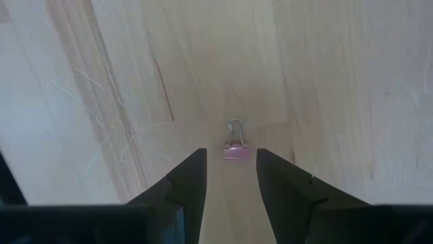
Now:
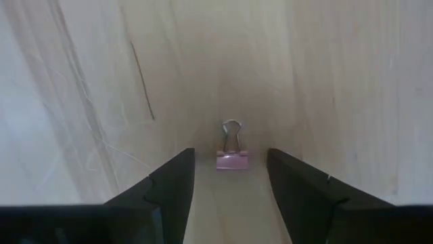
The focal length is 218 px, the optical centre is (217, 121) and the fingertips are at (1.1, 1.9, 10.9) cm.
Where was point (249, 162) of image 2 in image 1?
[250, 153]
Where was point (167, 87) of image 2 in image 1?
[183, 93]
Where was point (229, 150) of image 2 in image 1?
[234, 144]
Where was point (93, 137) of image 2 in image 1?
[125, 135]
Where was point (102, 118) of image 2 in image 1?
[133, 120]
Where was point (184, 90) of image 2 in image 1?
[197, 96]
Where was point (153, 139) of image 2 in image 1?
[174, 137]
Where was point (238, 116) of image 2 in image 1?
[240, 115]
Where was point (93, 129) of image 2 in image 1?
[126, 129]
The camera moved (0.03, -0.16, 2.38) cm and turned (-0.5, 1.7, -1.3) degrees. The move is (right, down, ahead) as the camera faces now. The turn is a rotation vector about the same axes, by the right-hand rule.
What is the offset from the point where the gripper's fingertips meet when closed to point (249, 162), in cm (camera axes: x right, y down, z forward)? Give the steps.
In image 1: (250, 153)
Lens distortion: small, but the point shifts too little to triangulate reliably
Depth by eye ≈ 9.8 cm
Right of the camera = (x − centre x) × depth ÷ focal length = (249 − 217) × 9.8 ÷ 218 = 1.4 cm
Down from the camera = (y − centre y) × depth ÷ focal length = (162 − 121) × 9.8 ÷ 218 = 1.8 cm
From the fingertips = (right, down, depth) − fingertips = (1.4, 1.8, 9.8) − (1.1, 1.9, 10.9) = (0.3, -0.1, -1.1) cm
Between the fingers? yes
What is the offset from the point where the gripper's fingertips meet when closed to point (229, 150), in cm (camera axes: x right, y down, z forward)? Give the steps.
In image 1: (234, 144)
Lens distortion: small
Without the rotation = (234, 144) rotated by (0.5, -1.7, 1.3) degrees = (227, 142)
Disparity in y = 142 − 150 = -8 px, too small to triangulate
Depth by eye ≈ 9.7 cm
Right of the camera = (x − centre x) × depth ÷ focal length = (229 − 217) × 9.7 ÷ 218 = 0.5 cm
Down from the camera = (y − centre y) × depth ÷ focal length = (150 − 121) × 9.7 ÷ 218 = 1.3 cm
From the fingertips = (right, down, depth) − fingertips = (0.5, 1.3, 9.7) − (1.1, 1.9, 10.9) = (-0.6, -0.6, -1.2) cm
Between the fingers? yes
